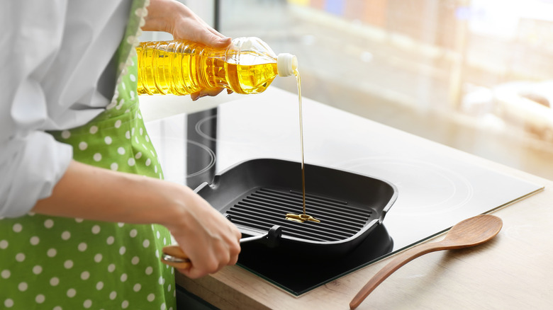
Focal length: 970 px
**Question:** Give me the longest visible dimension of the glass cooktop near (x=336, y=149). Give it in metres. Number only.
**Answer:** 0.63

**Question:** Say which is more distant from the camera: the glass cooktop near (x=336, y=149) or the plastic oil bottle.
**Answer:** glass cooktop

